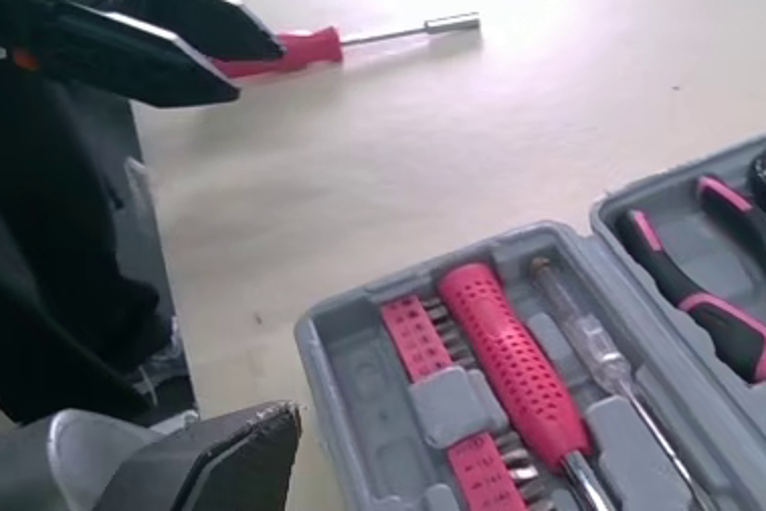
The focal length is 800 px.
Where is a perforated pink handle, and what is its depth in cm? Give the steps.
Location: (536, 400)
Edges: (488, 381), (541, 351)
Span in pixels = √((541 - 488)² + (381 - 351)²) = 61 px
True span ≈ 2.2 cm
Distance = focal length × true span / span in pixels = 800 × 2.2 / 61 = 28.9 cm
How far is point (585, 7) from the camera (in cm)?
50.9
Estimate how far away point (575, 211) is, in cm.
37.2
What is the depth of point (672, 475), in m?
0.252
